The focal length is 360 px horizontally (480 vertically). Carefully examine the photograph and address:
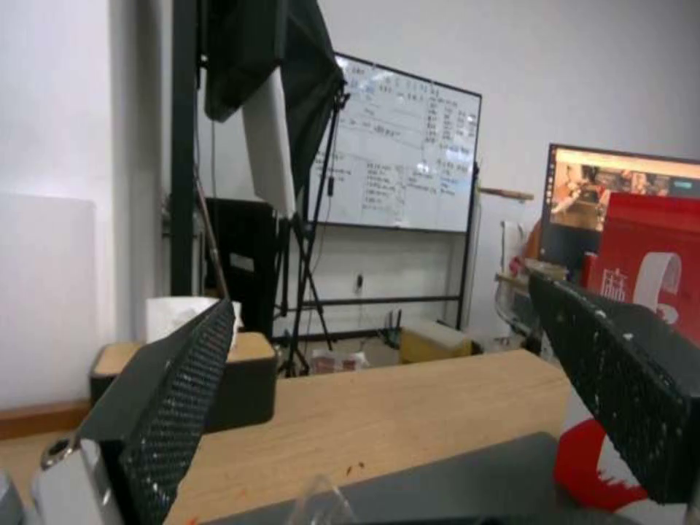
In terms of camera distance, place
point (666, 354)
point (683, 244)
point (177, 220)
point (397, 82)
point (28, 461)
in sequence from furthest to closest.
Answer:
point (397, 82), point (177, 220), point (28, 461), point (683, 244), point (666, 354)

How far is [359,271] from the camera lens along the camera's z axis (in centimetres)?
288.4

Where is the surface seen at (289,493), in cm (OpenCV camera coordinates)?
(-6.7, 19.6, 40.9)

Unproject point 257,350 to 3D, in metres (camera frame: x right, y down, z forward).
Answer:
(-0.132, 0.093, 0.525)

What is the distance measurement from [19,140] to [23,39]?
91mm

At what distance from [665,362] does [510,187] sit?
3.49 meters

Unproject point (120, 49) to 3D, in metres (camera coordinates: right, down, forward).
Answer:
(-0.326, -0.235, 0.506)

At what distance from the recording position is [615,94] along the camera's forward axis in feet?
11.75

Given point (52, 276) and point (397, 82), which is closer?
point (52, 276)

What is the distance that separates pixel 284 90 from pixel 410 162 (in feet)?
5.71

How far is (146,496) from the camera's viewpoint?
0.238 feet

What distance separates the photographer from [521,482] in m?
0.46

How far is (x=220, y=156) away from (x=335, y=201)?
794 mm

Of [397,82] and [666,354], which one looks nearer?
[666,354]

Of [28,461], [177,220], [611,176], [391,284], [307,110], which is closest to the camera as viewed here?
[28,461]

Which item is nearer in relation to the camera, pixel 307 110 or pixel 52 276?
pixel 52 276

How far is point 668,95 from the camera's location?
3.93 meters

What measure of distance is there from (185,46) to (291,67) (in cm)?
51.4

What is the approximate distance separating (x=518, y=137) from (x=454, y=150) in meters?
0.80

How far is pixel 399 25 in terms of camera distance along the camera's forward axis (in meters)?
2.56

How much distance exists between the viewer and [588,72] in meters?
3.38

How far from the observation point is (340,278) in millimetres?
2825

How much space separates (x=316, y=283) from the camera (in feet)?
8.99
